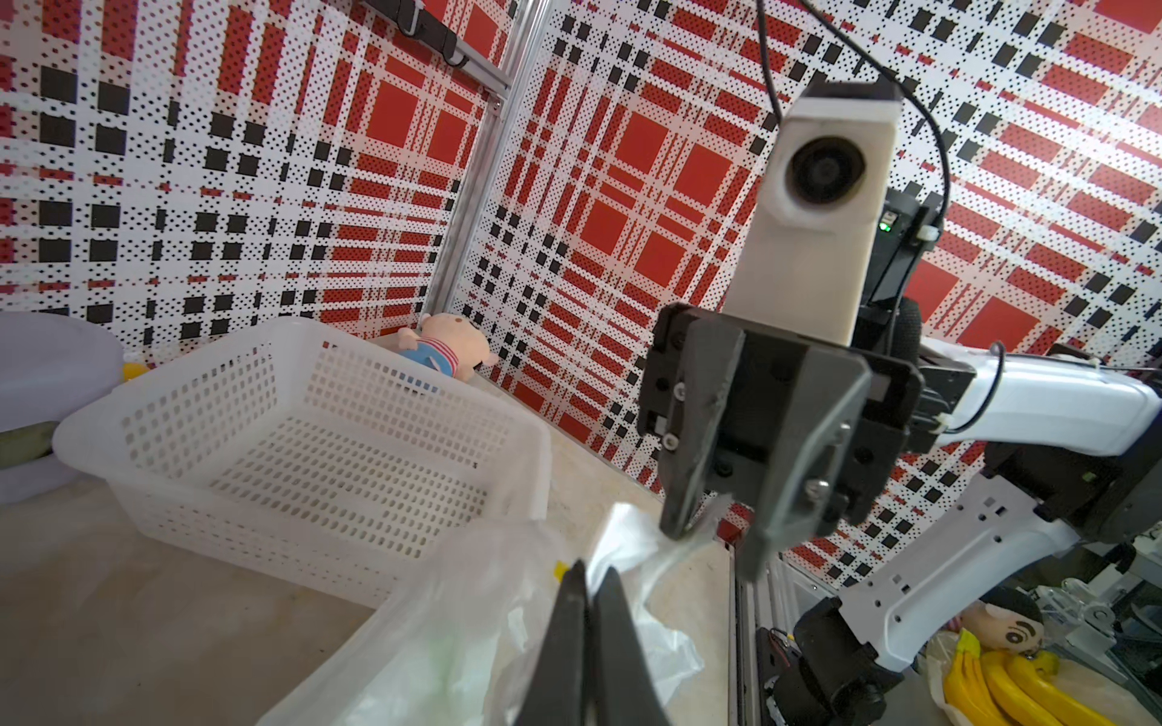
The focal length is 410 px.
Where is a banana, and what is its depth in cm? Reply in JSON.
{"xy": [1038, 691], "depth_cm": 58.7}
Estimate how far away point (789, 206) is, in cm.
14.4
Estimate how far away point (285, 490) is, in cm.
41.8
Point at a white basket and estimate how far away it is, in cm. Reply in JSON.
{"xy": [296, 455], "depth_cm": 45.6}
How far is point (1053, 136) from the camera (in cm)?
52.2
